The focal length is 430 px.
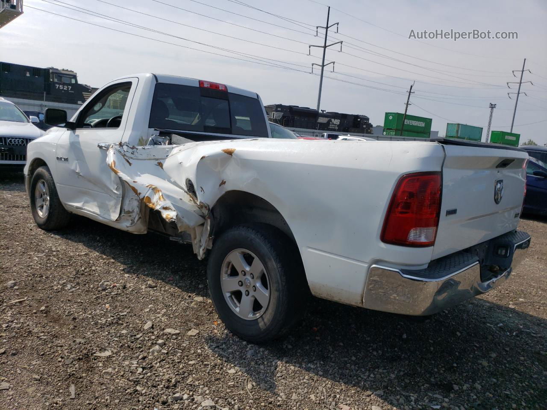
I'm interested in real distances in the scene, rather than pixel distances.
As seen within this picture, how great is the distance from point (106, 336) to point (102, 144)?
204 cm

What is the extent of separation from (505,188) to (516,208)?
42 cm

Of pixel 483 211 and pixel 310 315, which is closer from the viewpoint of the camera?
pixel 483 211

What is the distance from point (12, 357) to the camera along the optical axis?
9.02 feet

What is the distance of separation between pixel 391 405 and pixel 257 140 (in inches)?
74.6

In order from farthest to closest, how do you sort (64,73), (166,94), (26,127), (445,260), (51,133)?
(64,73)
(26,127)
(51,133)
(166,94)
(445,260)

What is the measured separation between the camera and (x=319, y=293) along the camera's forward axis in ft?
8.66

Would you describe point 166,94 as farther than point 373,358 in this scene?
Yes

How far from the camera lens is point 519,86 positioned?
6625 centimetres

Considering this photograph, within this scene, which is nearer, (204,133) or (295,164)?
(295,164)

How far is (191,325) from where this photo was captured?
3.31 m

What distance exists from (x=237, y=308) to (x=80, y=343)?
1098mm

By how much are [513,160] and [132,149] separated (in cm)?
307

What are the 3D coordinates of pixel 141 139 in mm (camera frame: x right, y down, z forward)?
(-1249, -621, 4090)

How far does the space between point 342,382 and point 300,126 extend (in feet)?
100

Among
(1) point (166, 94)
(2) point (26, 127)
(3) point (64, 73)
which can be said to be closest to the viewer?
(1) point (166, 94)

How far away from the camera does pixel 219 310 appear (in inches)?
126

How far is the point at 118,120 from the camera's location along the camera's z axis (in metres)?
4.48

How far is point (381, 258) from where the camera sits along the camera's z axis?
2332mm

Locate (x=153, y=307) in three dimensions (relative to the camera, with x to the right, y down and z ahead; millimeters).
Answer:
(-997, 852, 3578)

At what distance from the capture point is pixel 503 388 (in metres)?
2.76

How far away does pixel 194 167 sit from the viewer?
321 cm

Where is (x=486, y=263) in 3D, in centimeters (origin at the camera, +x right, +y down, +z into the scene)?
(152, 42, 308)
